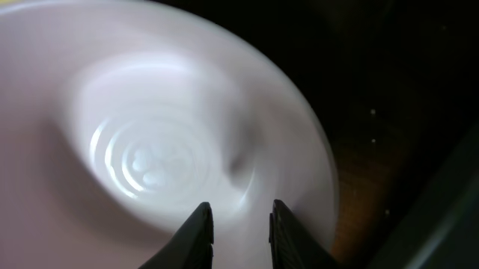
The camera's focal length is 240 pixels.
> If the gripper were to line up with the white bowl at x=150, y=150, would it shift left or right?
left
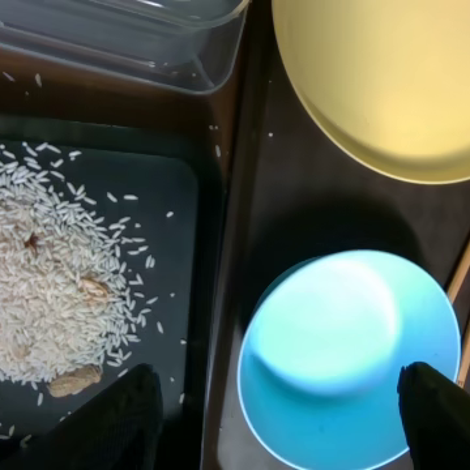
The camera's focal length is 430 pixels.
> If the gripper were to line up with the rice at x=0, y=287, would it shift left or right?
left
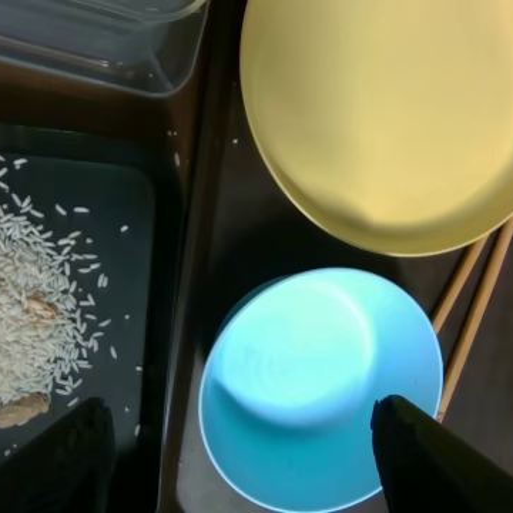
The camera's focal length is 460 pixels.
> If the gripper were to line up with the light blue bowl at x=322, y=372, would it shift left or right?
right
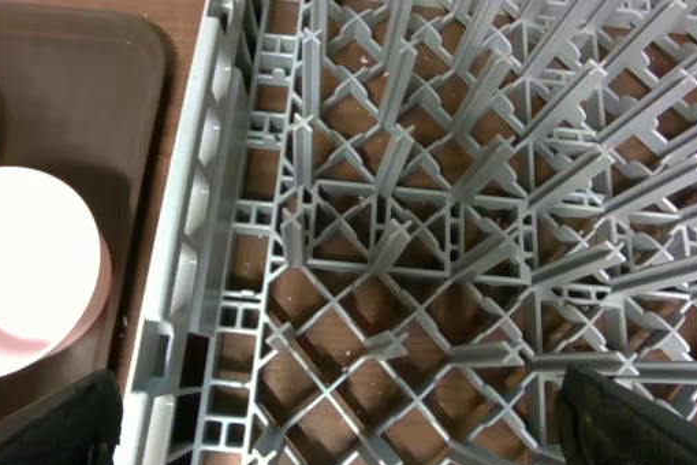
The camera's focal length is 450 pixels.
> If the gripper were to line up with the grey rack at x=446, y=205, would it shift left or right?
right
